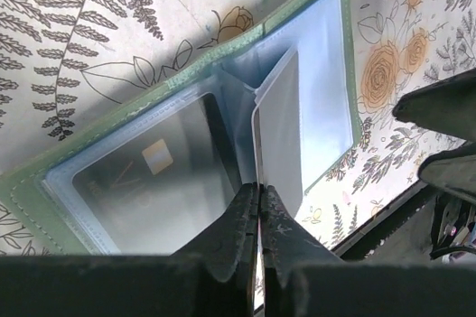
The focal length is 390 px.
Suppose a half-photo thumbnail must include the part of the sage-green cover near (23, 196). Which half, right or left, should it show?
Left

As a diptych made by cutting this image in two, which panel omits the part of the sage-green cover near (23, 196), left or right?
Right

